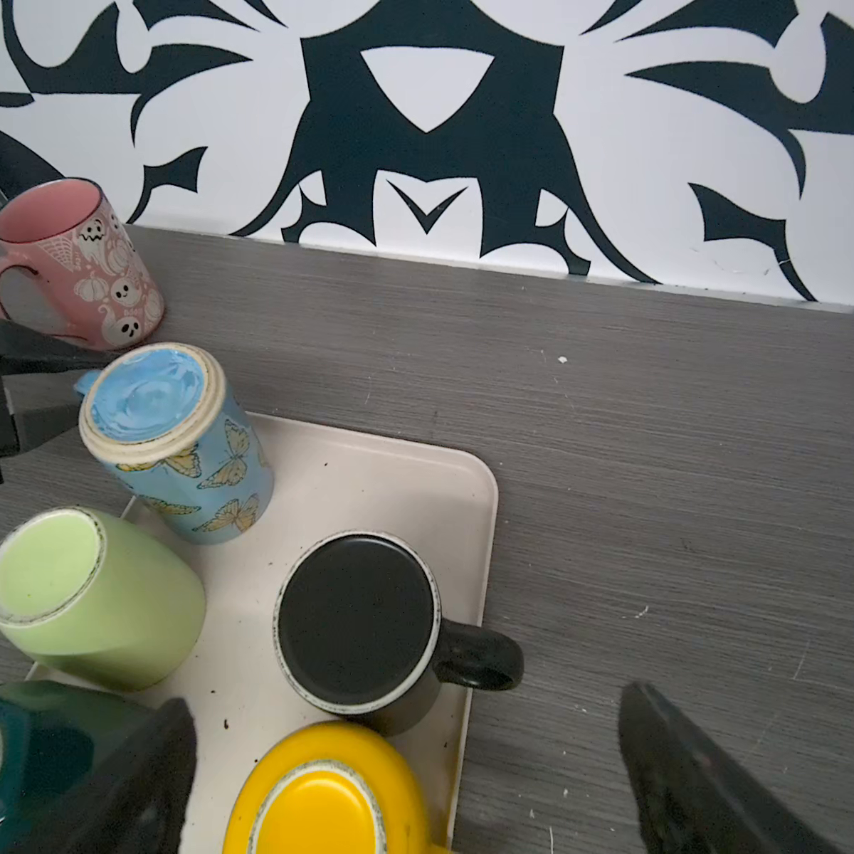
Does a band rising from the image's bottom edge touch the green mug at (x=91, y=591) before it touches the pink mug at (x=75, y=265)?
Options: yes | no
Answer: yes
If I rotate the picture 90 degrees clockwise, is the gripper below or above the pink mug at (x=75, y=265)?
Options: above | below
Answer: below
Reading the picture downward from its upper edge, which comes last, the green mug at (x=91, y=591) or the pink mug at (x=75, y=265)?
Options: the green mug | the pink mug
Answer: the green mug
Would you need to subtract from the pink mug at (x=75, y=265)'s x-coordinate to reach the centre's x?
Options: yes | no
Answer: no
